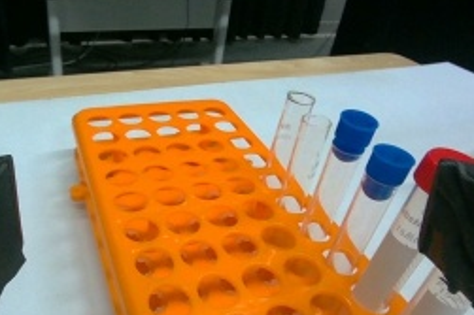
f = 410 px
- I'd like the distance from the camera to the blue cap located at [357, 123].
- Somewhere near 0.177m.
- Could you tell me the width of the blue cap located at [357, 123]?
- About 0.015m across.
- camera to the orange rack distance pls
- 0.174m or so.
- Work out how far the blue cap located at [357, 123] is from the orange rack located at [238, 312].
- Around 0.096m, point to point.
